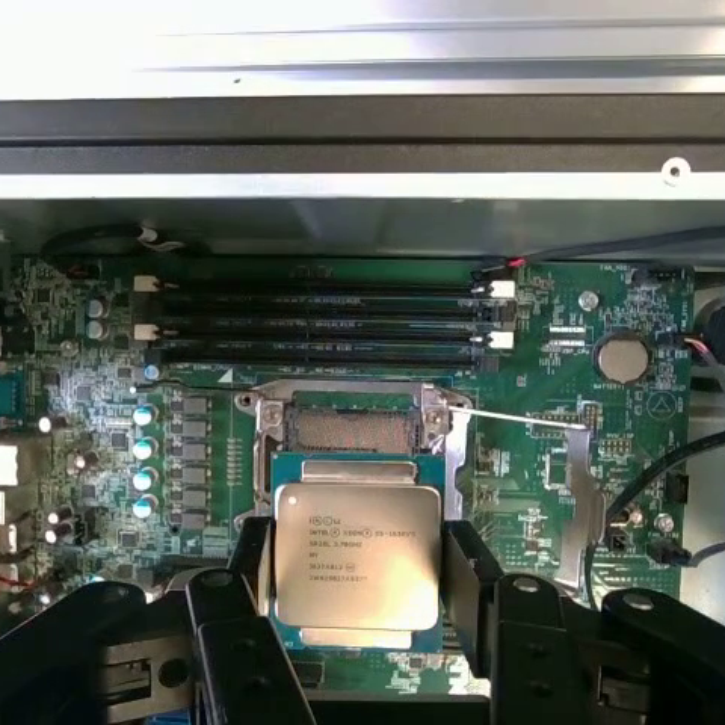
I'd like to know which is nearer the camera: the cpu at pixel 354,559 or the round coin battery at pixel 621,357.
the cpu

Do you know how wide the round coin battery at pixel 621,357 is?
1 inch

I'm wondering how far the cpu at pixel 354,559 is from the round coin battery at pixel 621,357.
7 inches

